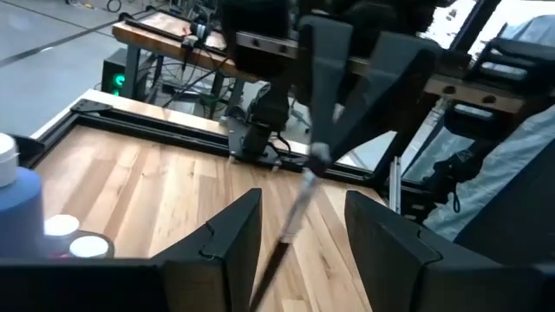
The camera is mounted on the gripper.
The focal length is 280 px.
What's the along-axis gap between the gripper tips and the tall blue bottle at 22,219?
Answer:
~54 mm.
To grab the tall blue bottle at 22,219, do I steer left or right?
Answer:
Left.
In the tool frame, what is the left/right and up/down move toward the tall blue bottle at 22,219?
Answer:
172 mm left and 40 mm down.
